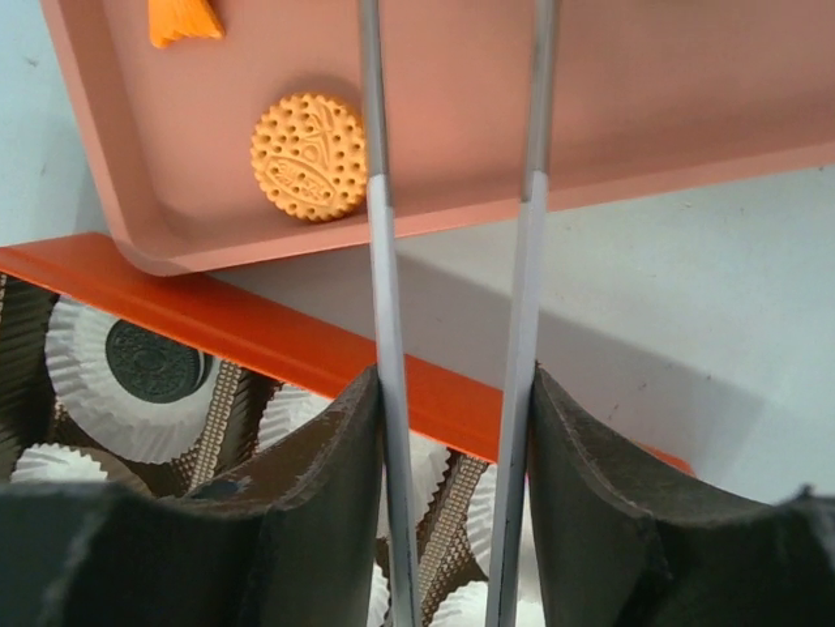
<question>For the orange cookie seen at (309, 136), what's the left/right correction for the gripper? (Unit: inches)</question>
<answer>Left 2.2 inches.</answer>
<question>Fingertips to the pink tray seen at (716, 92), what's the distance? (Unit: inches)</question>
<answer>6.0 inches.</answer>
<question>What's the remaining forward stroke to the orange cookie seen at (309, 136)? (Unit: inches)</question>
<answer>4.1 inches.</answer>
